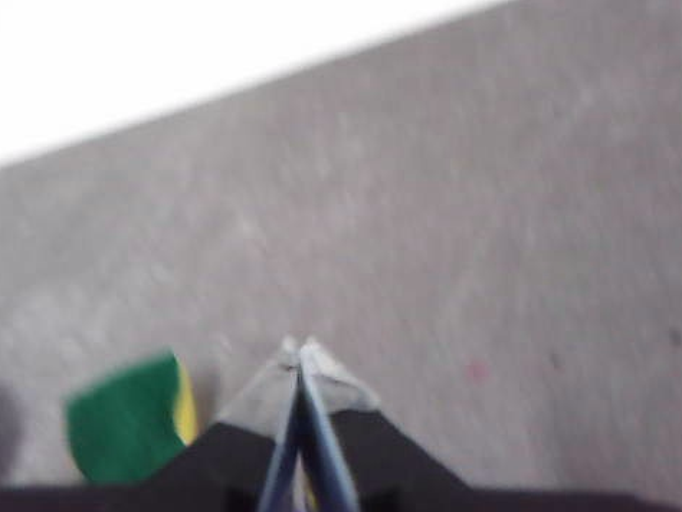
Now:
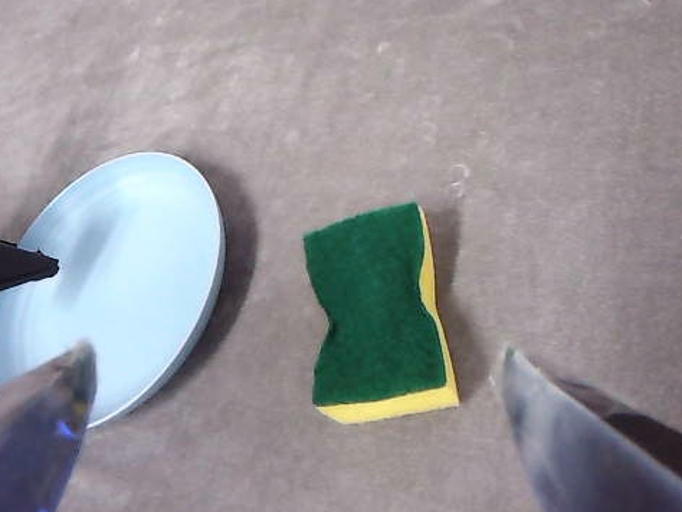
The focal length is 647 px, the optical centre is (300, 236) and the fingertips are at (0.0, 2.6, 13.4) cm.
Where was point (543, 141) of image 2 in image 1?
[286, 313]
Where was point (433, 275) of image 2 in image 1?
[191, 413]
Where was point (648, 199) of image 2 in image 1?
[365, 339]
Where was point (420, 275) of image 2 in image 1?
[174, 407]
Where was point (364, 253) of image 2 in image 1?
[123, 402]
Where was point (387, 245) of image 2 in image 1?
[145, 390]
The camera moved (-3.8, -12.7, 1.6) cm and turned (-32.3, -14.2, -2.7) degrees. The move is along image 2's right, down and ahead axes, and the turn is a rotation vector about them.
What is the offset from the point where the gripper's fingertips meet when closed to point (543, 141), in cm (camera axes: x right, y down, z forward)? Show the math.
In image 1: (286, 313)
Lens distortion: small
Without the rotation = (286, 313) rotated by (32.3, 14.2, 2.7) degrees = (466, -75)
Disparity in y = -75 - 141 = -216 px
Pixels from centre = -75 - 236 = -311 px
Depth = (focal length * move down - pixels from centre * move ahead) / disparity = (647 * (-12.7) - (-311) * 1.6) / (-216) = (-8216.9 - (-497.6)) / (-216) = -7719.3 / (-216) = 35.7 cm
Right of the camera = (x - centre x) * depth / focal length = (543 - 300) * 35.7 / 647 = 13.4 cm
Down from the camera = (y - centre y) * depth / focal length = (141 - 236) * 35.7 / 647 = -5.2 cm
Offset = (right, down, depth) - fingertips = (13.4, -5.2, 35.7) - (0.0, 2.6, 13.4) = (13.4, -7.8, 22.3) cm
Would closing now pinch that exact spot? no
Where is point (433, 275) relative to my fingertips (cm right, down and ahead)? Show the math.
In image 1: (191, 413)
Lens distortion: small
Without the rotation = (191, 413) rotated by (32.3, 14.2, 2.7) degrees = (357, 35)
Disparity in y = 35 - 275 = -240 px
Pixels from centre = 35 - 236 = -201 px
Depth = (focal length * move down - pixels from centre * move ahead) / disparity = (647 * (-12.7) - (-201) * 1.6) / (-240) = (-8216.9 - (-321.6)) / (-240) = -7895.3 / (-240) = 32.9 cm
Right of the camera = (x - centre x) * depth / focal length = (433 - 300) * 32.9 / 647 = 6.8 cm
Down from the camera = (y - centre y) * depth / focal length = (275 - 236) * 32.9 / 647 = 2.0 cm
Offset = (right, down, depth) - fingertips = (6.8, 2.0, 32.9) - (0.0, 2.6, 13.4) = (6.8, -0.6, 19.5) cm
Would closing now pinch that exact spot? no
